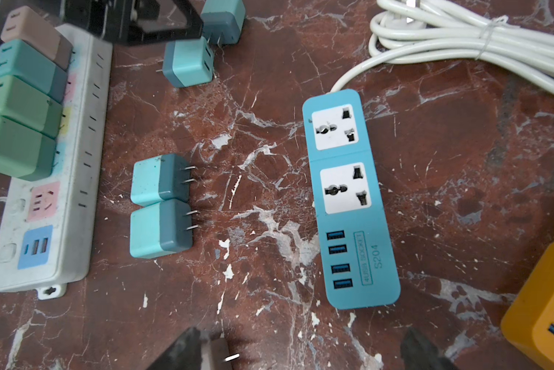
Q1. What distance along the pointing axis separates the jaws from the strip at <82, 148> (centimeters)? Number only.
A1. 19.1

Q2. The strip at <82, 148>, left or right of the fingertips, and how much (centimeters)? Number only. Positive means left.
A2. +23.1

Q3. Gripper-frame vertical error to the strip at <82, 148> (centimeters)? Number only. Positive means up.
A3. +1.6

